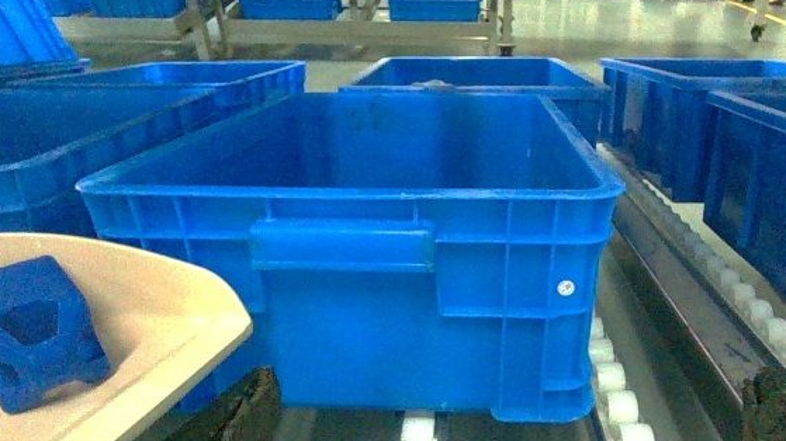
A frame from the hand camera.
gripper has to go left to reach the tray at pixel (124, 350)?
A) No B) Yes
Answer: B
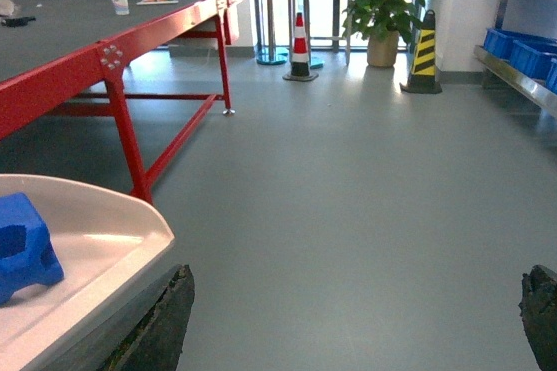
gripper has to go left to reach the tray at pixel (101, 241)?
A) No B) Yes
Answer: B
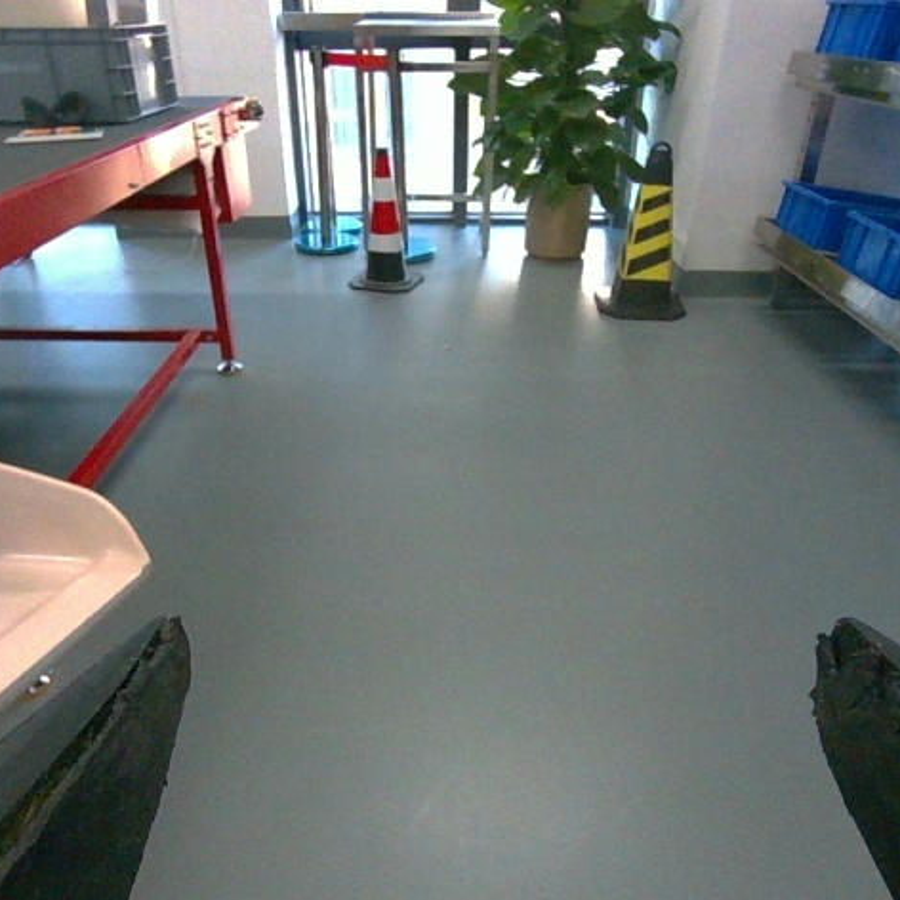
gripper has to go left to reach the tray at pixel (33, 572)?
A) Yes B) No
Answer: A
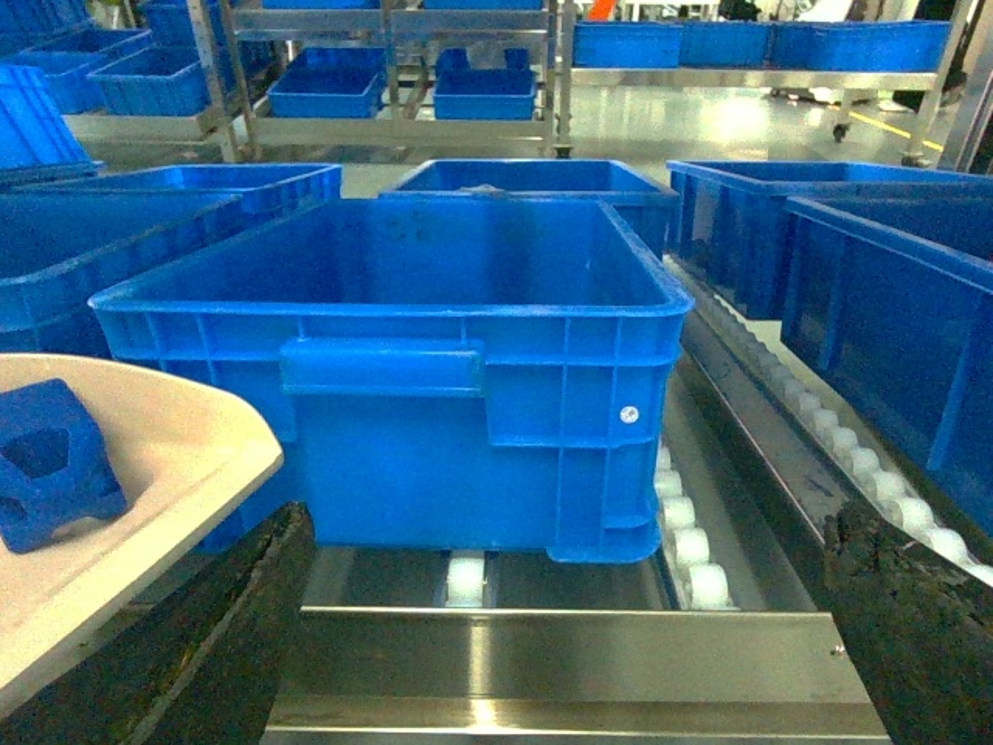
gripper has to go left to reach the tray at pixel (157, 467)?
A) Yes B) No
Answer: A
